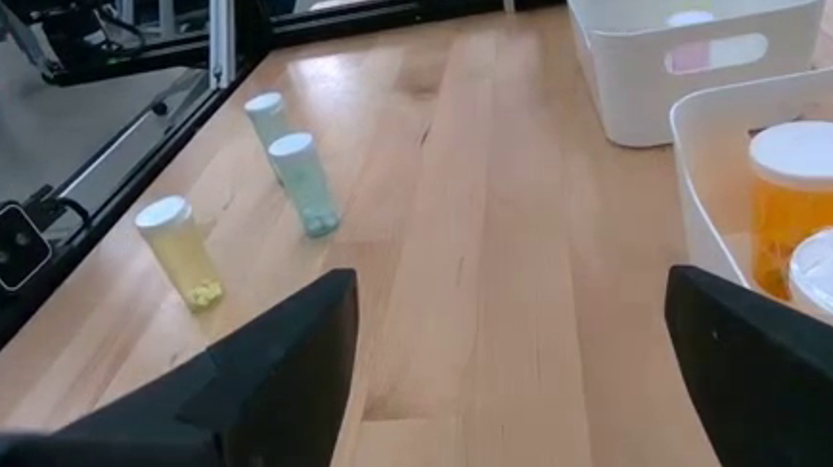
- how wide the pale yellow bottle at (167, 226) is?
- 0.9 in
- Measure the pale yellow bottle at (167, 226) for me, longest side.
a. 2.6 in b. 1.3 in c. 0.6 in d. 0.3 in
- a
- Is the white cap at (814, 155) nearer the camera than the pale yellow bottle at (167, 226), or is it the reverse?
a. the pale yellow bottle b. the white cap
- b
